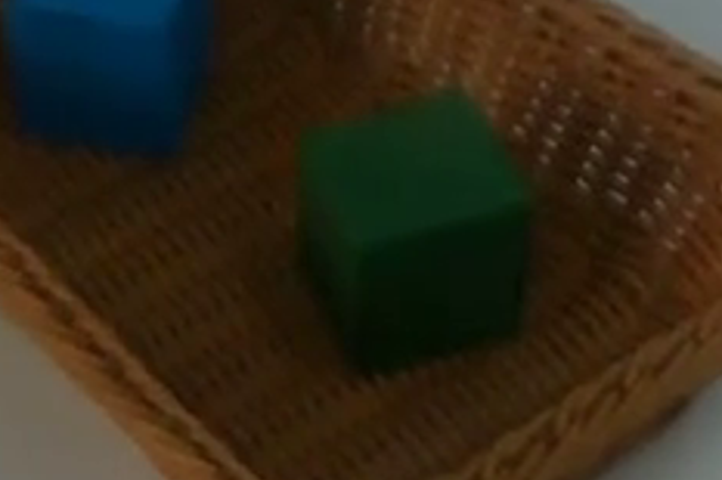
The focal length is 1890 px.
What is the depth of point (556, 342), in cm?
52.6
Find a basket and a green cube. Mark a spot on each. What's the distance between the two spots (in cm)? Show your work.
Basket: at (698, 218), depth ≈ 52.0 cm
Green cube: at (410, 193), depth ≈ 49.3 cm
Gap across the image ≈ 8.2 cm
Depth gap = 52.0 - 49.3 = 2.7 cm
Straight-line distance = √(gap across the image² + depth gap²) = √(8.2² + 2.7²) = 8.6 cm
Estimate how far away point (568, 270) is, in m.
0.543
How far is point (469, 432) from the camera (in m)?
0.509
